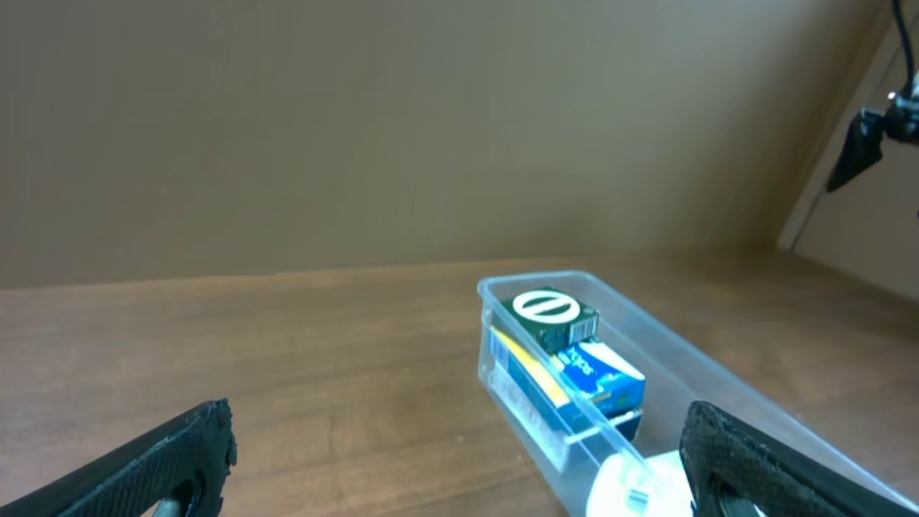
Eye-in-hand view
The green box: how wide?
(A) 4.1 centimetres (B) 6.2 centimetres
B

